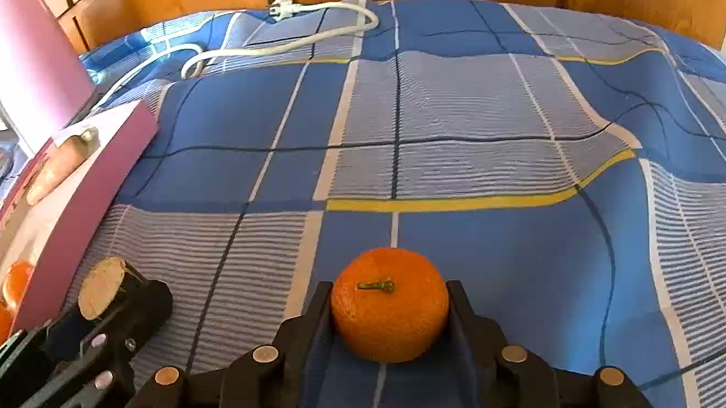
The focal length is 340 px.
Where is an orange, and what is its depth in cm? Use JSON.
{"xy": [389, 304], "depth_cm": 9.6}
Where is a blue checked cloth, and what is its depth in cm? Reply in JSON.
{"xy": [505, 124], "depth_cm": 19.7}
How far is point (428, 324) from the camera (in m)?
0.096
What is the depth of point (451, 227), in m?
0.151
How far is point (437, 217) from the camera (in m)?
0.156
